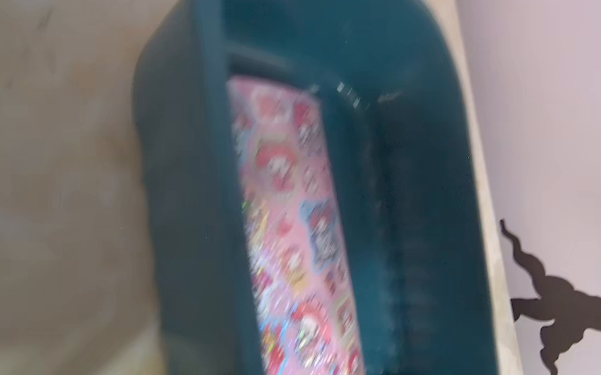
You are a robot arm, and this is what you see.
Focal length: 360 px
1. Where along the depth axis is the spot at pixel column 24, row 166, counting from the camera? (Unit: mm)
around 107 mm
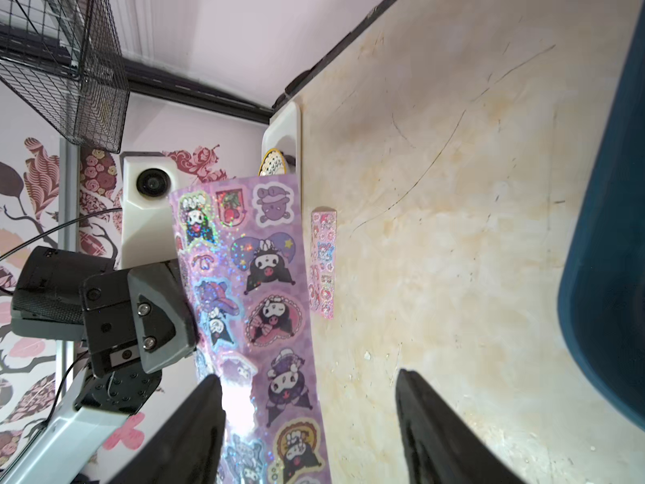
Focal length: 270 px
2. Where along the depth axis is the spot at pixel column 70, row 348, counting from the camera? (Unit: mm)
around 571 mm
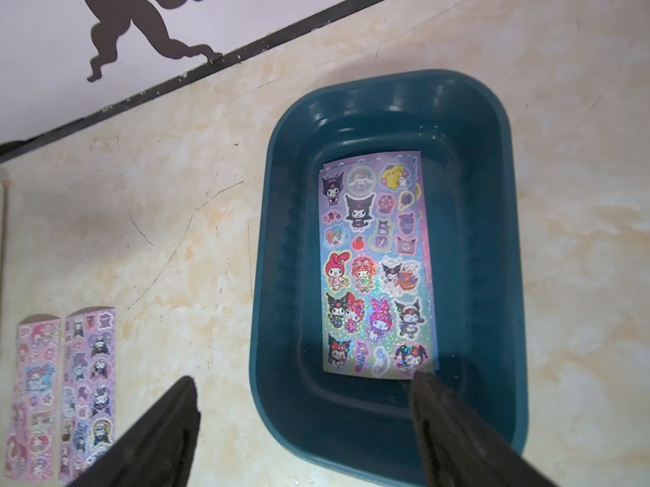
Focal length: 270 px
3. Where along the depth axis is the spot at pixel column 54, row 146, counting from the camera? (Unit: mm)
around 384 mm
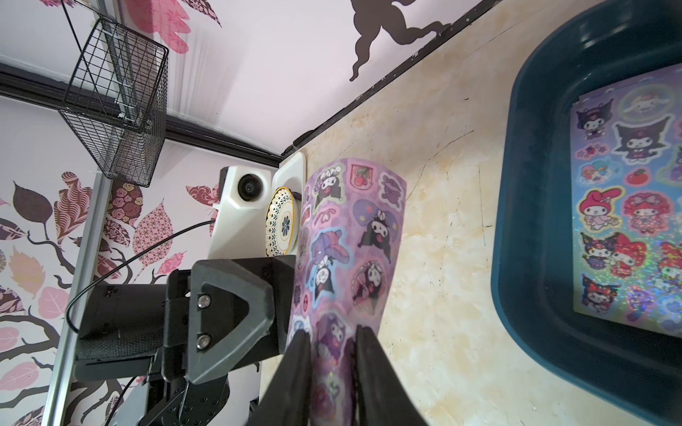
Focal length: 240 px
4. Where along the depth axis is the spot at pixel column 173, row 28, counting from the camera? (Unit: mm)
around 434 mm
